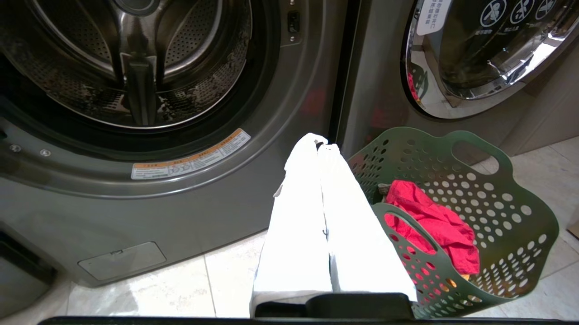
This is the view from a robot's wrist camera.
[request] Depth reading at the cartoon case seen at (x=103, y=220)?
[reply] I can't answer that: there isn't a cartoon case in the photo.
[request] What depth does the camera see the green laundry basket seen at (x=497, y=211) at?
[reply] 64.6 cm
